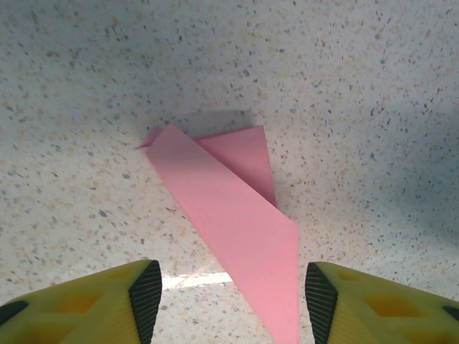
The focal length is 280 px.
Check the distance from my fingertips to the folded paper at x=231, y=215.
The gap is 7.0 cm.

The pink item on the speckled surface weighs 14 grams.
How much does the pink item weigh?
14 grams

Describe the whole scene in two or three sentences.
A flat pink item, folded over itself at an angle, rests on a light surface covered with small dark and brownish specks. The two fingers of a gripper, yellowish with dark tips, reach in from the lower left and lower right corners. There is a soft shadow on the right side and a bright strip of light near the bottom.

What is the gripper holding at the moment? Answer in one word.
Nothing

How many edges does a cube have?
Twelve edges

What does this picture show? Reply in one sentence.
A folded pink piece of what looks like paper or thin cloth lies on a pale speckled surface, with two gripper fingers at the bottom of the view.

